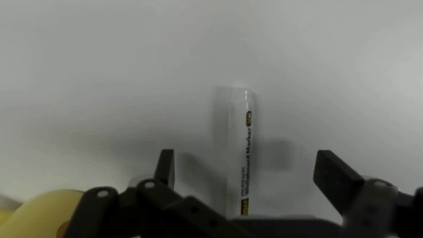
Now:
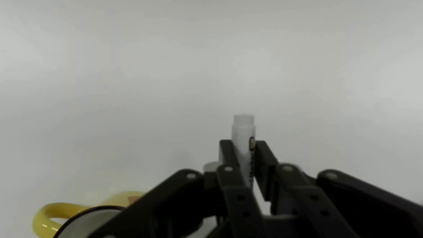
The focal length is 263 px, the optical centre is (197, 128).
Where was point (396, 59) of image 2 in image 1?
out of view
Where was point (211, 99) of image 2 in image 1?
[243, 75]
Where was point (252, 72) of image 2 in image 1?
[329, 46]
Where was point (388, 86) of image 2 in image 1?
out of view
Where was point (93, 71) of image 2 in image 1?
out of view
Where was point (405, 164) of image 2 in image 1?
out of view
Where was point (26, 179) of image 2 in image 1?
out of view
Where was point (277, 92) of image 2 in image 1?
[357, 91]
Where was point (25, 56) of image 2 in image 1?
out of view
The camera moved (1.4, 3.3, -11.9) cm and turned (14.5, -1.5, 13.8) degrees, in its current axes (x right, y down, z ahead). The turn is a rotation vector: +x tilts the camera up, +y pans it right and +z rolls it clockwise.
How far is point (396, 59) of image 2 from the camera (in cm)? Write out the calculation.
Match in image 1: out of view, so can't triangulate
Depth: about 29.1 cm
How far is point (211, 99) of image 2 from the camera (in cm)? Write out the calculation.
Match in image 1: (243, 75)
Lens distortion: small
With the camera's turn undone = (243, 75) rotated by (-14.5, 1.5, -13.8) degrees = (243, 132)
Disparity in y = 132 - 99 = 33 px
Pixels from centre = 132 - 128 = 4 px
Depth = (focal length * move down - pixels from centre * move ahead) / disparity = (263 * 3.3 - 4 * (-11.9)) / 33 = (867.9 - (-47.6)) / 33 = 915.5 / 33 = 27.7 cm
